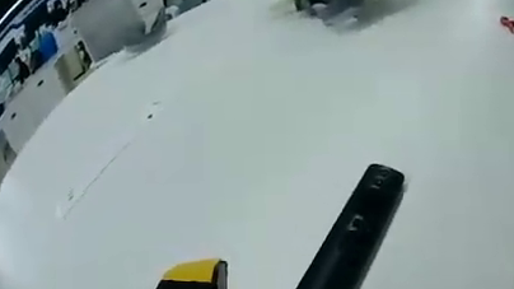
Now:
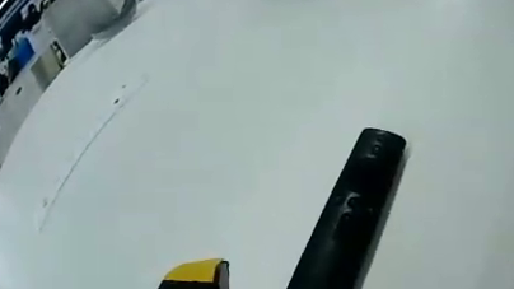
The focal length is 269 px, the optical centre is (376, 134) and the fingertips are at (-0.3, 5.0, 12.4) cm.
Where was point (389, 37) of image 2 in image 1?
[401, 80]
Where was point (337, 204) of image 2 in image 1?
[344, 223]
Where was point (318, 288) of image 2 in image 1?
[324, 286]
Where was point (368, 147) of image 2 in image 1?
[372, 180]
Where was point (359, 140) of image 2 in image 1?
[365, 175]
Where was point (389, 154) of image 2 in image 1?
[390, 187]
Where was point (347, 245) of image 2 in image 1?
[350, 255]
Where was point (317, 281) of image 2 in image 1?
[324, 281]
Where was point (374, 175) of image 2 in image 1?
[376, 202]
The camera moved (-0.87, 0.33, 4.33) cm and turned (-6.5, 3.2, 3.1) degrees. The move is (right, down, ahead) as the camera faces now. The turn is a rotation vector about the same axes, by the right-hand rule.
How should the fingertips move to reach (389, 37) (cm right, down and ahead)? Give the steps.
In image 1: (401, 80)
Lens distortion: too large to triangulate
Estimated depth ≈ 32.8 cm
Right of the camera ≈ 1.7 cm
Down from the camera ≈ -12.4 cm
Offset = (right, down, depth) - fingertips = (1.7, -12.4, 32.8) - (-0.3, 5.0, 12.4) = (2.0, -17.4, 20.4) cm
Between the fingers? no
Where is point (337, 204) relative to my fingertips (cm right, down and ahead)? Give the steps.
In image 1: (344, 223)
Lens distortion: too large to triangulate
Estimated depth ≈ 17.2 cm
Right of the camera ≈ -2.6 cm
Down from the camera ≈ 4.6 cm
Offset = (right, down, depth) - fingertips = (-2.6, 4.6, 17.2) - (-0.3, 5.0, 12.4) = (-2.3, -0.4, 4.8) cm
Between the fingers? no
